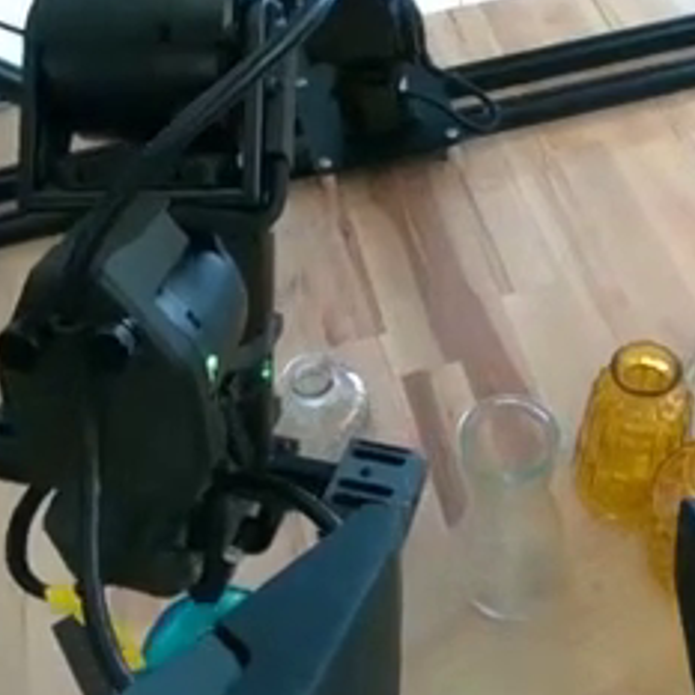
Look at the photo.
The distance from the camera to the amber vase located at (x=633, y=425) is 20 in.
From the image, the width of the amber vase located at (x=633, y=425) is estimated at 2 in.
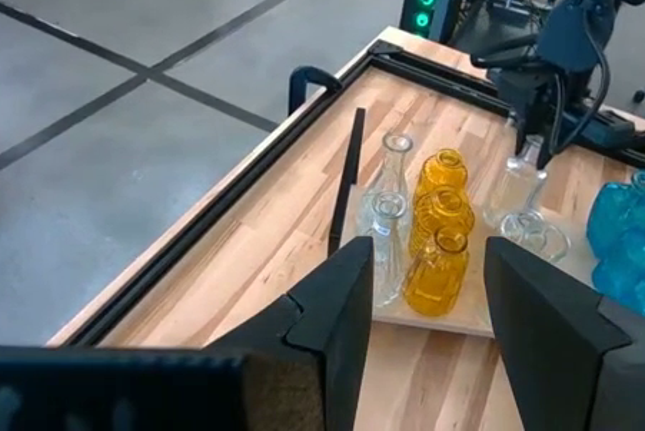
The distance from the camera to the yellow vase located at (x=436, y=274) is 20 in.
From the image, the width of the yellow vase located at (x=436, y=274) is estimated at 2 in.
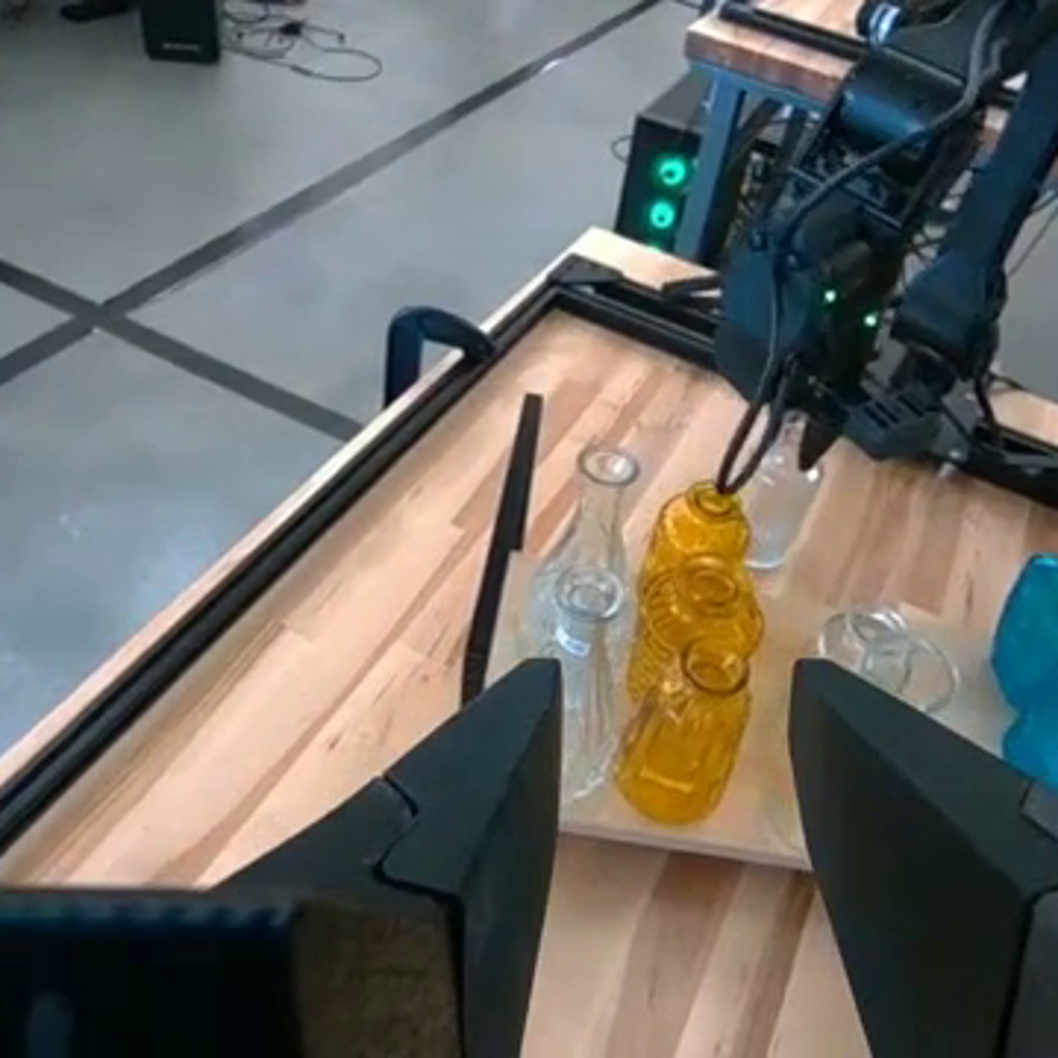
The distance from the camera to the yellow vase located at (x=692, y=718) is 19 in.
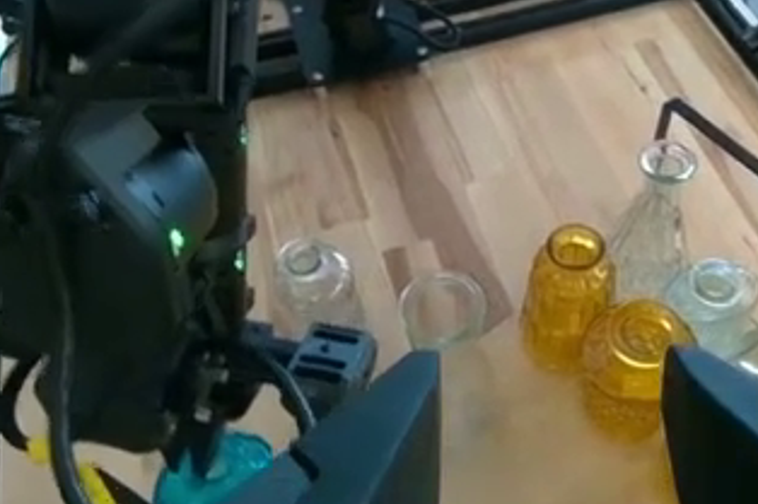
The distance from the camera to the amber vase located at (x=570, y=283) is 19 in.
